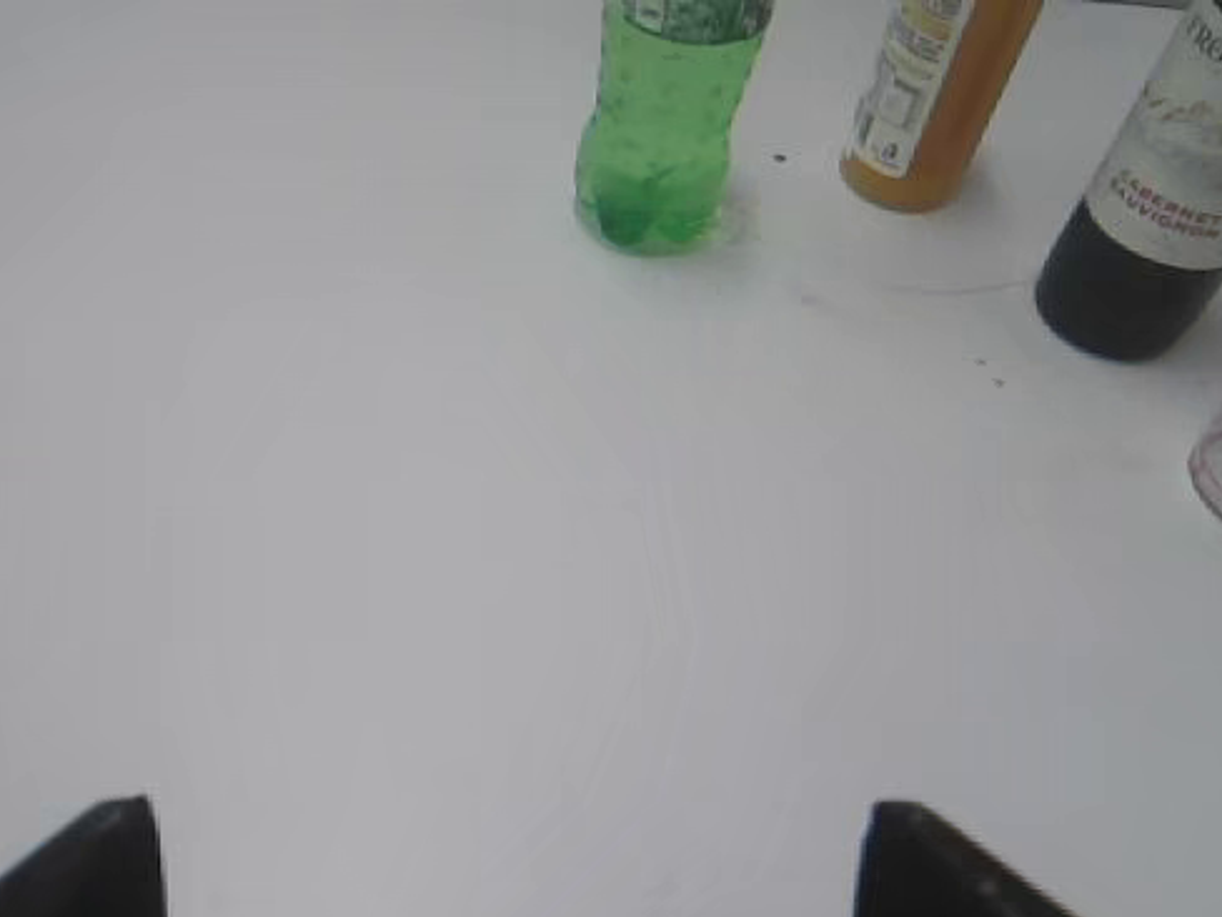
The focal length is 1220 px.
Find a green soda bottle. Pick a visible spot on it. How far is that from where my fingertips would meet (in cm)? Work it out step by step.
Where the fingertips would meet: pixel (510, 899), depth ≈ 12.0 cm
Green soda bottle: pixel (677, 56), depth ≈ 40.9 cm
Ahead = object depth − fingertip depth = 40.9 − 12.0 = 28.9 cm
Right of the fingertips ≈ 6.0 cm
Down from the fingertips ≈ -20.1 cm
Straight-line distance = √(ahead² + right² + down²) = √(28.9² + 6.0² + (-20.1)²) = 35.7 cm
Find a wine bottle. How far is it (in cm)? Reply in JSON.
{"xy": [1185, 189], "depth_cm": 38.8}
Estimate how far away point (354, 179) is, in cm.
50.1
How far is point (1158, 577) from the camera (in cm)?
39.4
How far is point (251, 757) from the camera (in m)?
0.328
